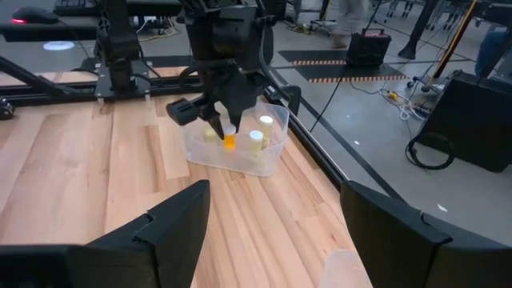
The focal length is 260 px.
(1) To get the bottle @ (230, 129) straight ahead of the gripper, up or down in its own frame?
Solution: down
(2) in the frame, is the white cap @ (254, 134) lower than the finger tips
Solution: no
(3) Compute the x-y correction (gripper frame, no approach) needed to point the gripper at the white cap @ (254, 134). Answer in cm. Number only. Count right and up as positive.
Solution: [-1, -9]
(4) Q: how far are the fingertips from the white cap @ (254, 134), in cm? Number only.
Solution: 37
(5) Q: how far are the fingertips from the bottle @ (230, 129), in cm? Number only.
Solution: 38
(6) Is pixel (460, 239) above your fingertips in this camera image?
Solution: no
